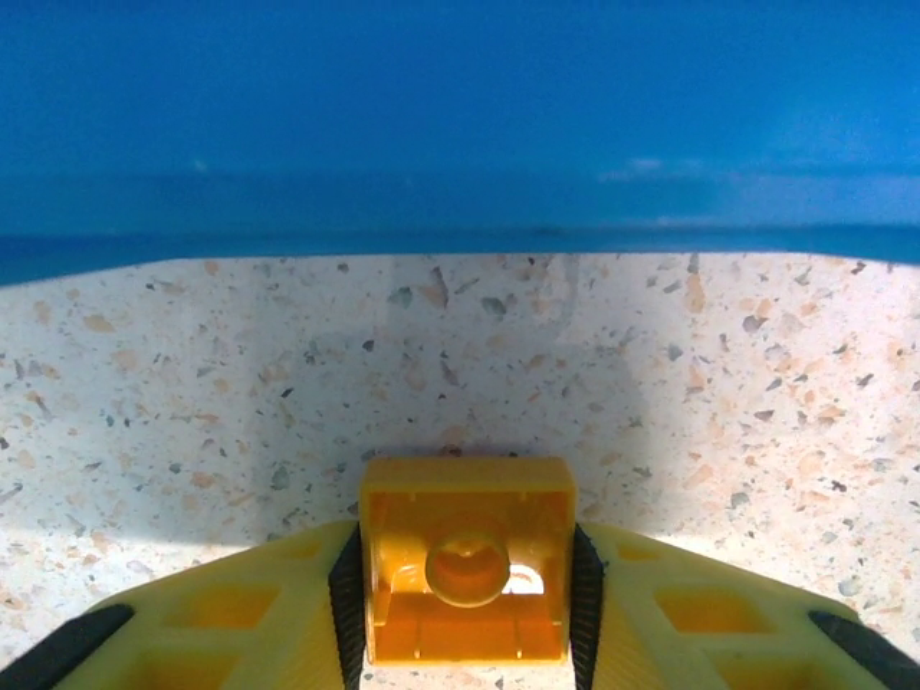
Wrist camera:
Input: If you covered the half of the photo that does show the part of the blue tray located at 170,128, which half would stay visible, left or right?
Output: right
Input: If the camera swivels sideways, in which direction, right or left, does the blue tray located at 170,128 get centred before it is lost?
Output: left
